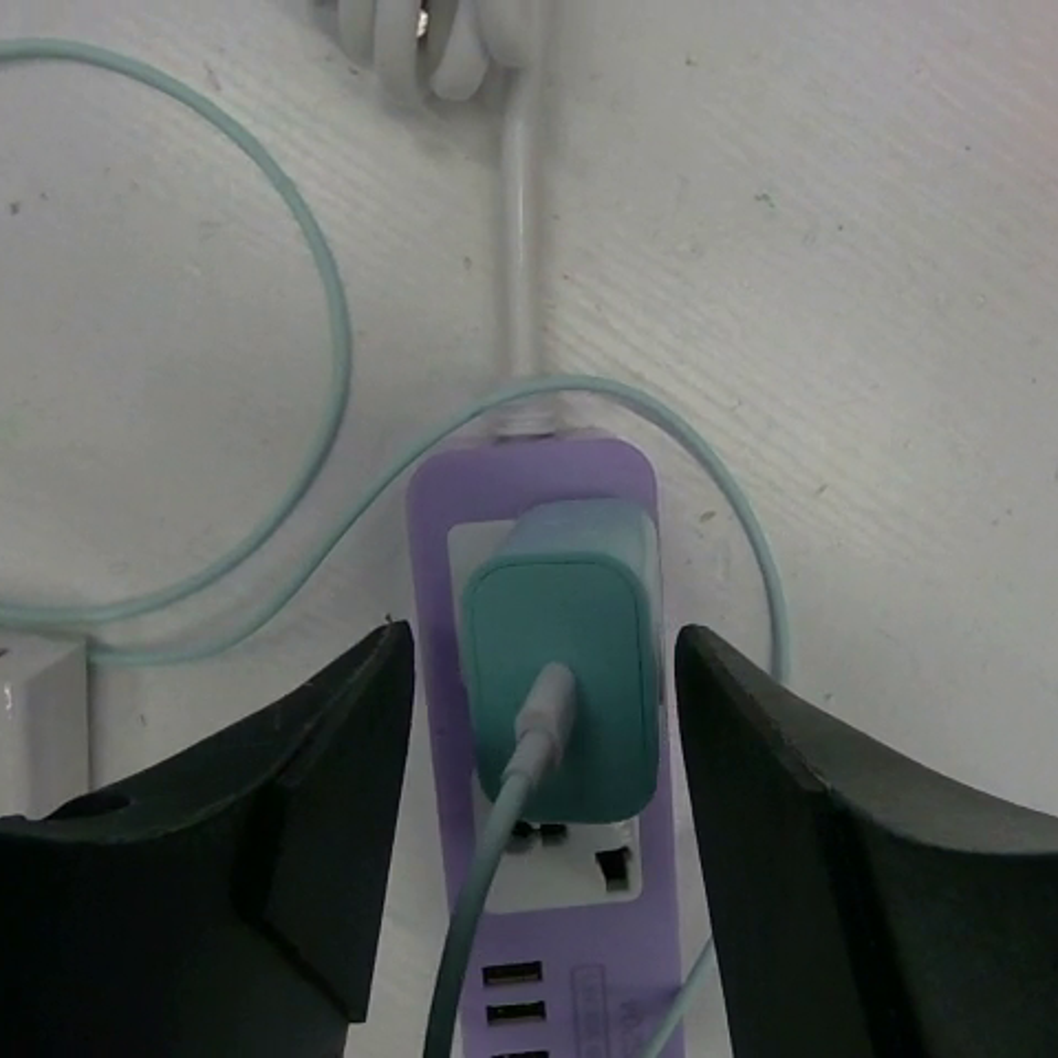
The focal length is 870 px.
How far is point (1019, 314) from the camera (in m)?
0.197
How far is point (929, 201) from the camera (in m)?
0.191
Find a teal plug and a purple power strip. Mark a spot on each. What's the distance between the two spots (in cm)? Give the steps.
Teal plug: at (569, 589), depth: about 12.6 cm
Purple power strip: at (609, 957), depth: about 18.5 cm
Gap in the image plane: about 8.3 cm
Depth gap = 18.5 - 12.6 = 5.9 cm
Straight-line distance = sqrt(gap in the image plane^2 + depth gap^2) = sqrt(8.3^2 + 5.9^2) = 10.2 cm
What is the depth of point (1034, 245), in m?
0.194
